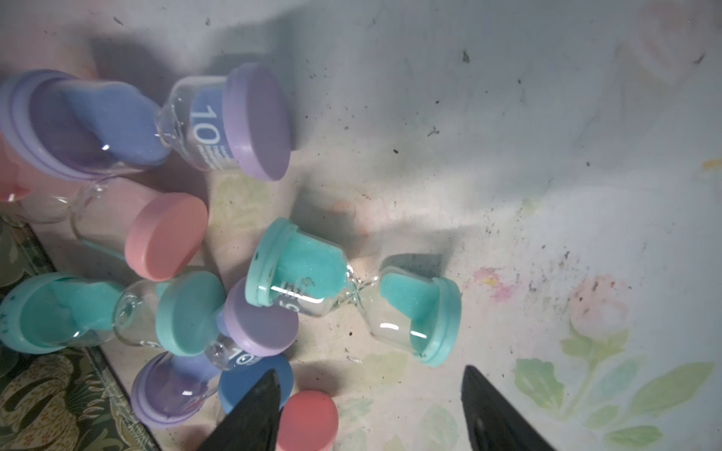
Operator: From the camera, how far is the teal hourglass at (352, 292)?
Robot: 16.4 cm
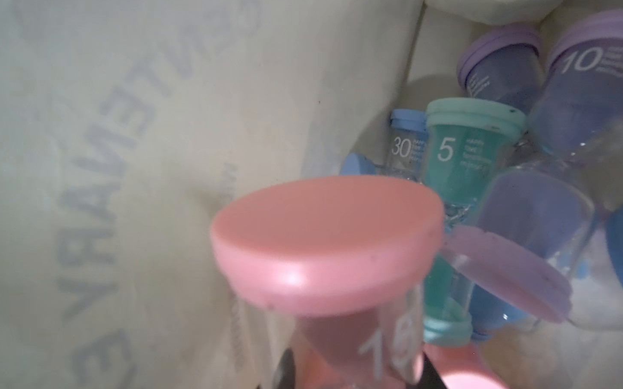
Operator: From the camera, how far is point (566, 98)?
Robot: 10.3 cm
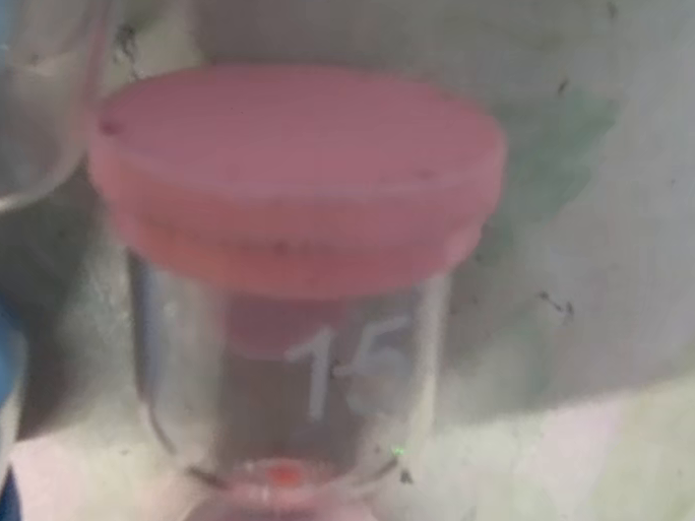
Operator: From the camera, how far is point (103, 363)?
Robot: 11.0 cm
